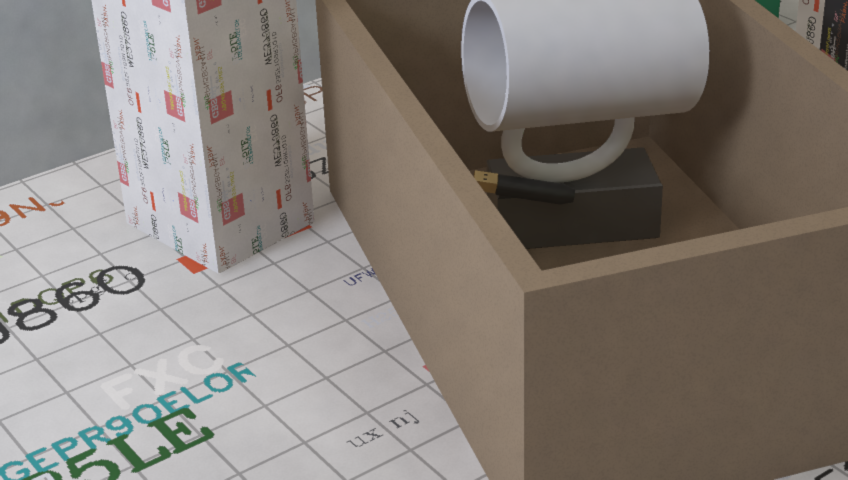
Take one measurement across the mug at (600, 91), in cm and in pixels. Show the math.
Actual size ≈ 11.5 cm
Edge pixels: (466, 91), (702, 91)
Size in pixels = 702 − 466 = 236 px
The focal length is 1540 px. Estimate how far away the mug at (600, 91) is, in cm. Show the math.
Depth = focal length × actual size ÷ size in pixels = 1540 × 11.5 ÷ 236 = 75.0 cm
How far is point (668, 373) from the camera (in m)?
0.590
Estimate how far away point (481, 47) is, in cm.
76.3
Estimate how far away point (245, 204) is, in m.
0.783
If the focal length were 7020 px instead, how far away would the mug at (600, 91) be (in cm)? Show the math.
Depth = focal length × actual size ÷ size in pixels = 7020 × 11.5 ÷ 236 = 342.1 cm
